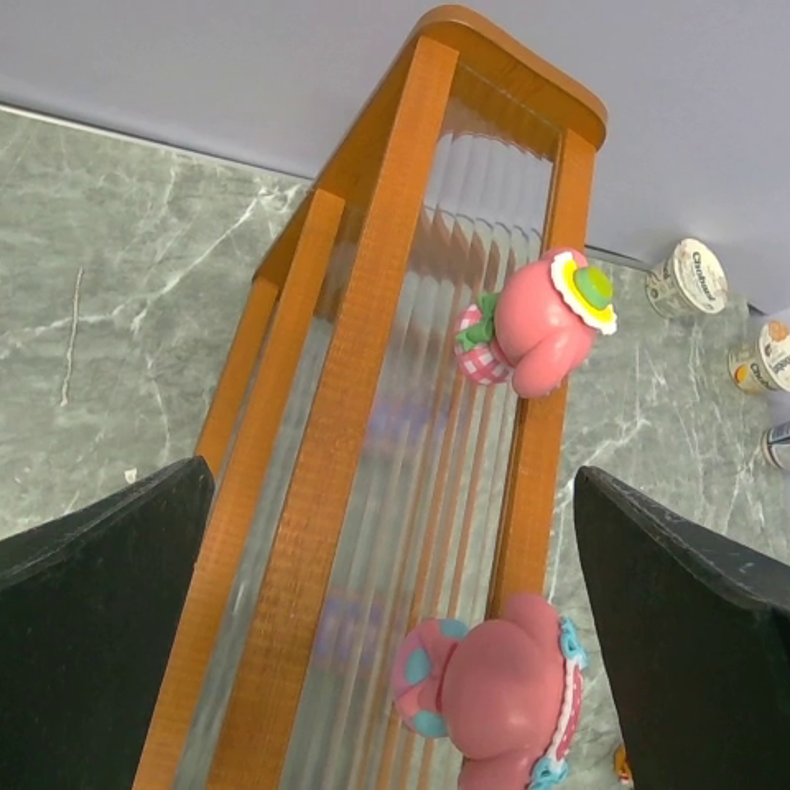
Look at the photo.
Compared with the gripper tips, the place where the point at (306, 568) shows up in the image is lower.
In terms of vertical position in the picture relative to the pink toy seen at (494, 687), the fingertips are further up.
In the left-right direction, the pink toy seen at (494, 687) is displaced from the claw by 2.8 cm right.
